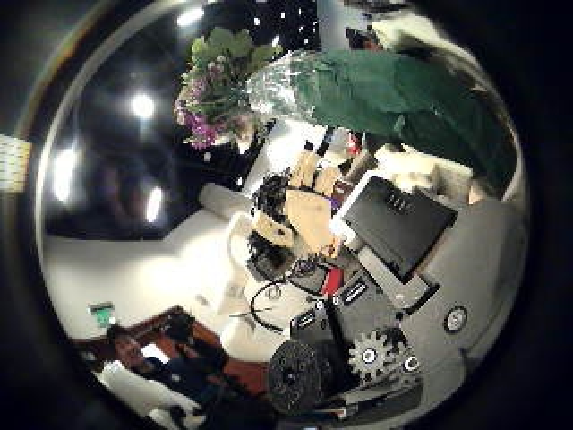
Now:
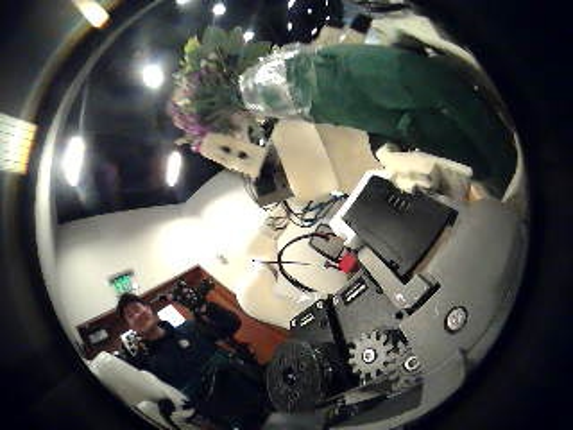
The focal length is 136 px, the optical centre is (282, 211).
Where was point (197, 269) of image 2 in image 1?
[178, 309]
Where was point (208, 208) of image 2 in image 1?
[187, 248]
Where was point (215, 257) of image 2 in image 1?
[195, 297]
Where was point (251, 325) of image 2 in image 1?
[236, 365]
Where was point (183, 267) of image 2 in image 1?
[163, 307]
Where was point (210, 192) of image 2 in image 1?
[189, 231]
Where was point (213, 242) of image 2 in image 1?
[193, 283]
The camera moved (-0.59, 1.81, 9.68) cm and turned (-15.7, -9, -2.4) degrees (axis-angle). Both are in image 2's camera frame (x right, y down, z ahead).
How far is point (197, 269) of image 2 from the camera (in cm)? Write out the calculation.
In image 1: (178, 309)
Lens distortion: too large to triangulate
Depth by eye: about 149.9 cm
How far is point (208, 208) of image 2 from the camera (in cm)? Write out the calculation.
In image 1: (187, 248)
Lens distortion: too large to triangulate
Depth by eye: about 232.1 cm
